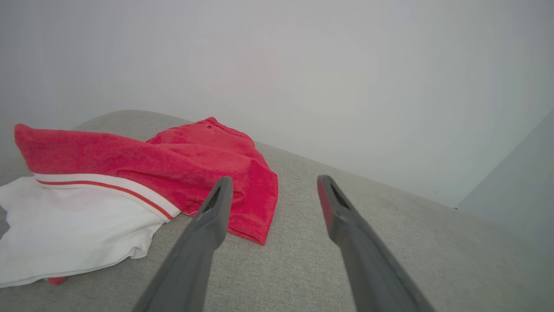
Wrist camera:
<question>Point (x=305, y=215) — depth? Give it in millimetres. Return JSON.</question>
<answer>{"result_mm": 305}</answer>
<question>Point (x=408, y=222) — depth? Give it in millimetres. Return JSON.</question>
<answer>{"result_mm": 365}</answer>
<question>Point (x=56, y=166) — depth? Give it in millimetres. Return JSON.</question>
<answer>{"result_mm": 214}</answer>
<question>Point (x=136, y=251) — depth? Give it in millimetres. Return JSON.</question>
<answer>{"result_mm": 202}</answer>
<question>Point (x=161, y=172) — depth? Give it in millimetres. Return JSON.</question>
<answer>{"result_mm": 230}</answer>
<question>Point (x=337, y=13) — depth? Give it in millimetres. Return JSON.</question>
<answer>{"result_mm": 447}</answer>
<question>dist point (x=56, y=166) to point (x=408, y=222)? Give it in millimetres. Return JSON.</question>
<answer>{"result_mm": 496}</answer>
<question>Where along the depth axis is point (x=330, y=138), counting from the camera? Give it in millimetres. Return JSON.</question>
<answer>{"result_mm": 590}</answer>
